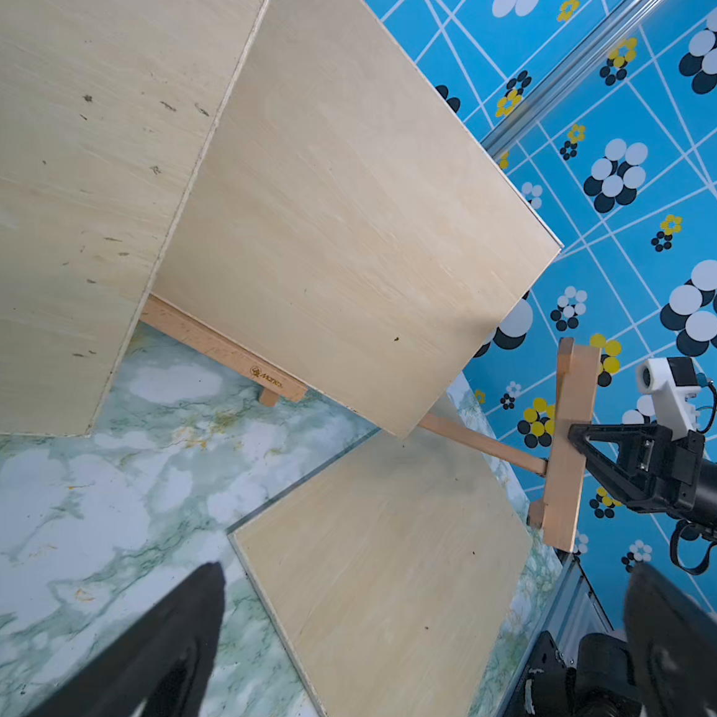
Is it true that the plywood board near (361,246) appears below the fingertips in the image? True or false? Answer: False.
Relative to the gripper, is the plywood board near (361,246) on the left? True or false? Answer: True.
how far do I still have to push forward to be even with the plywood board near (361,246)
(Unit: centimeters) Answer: Approximately 33.8 cm.
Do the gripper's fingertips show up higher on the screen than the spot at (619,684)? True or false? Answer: True.
